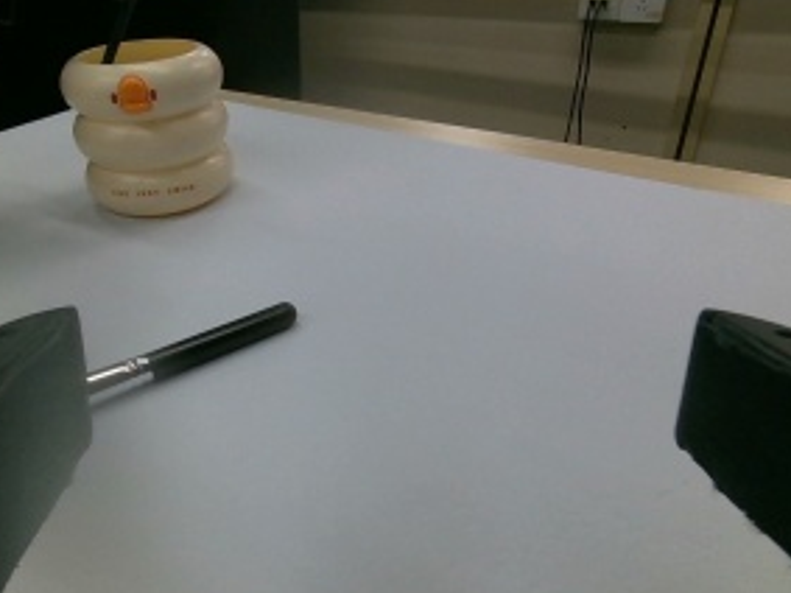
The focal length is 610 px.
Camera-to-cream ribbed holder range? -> approx. 0.356 m
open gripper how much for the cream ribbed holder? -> approx. 0.096 m
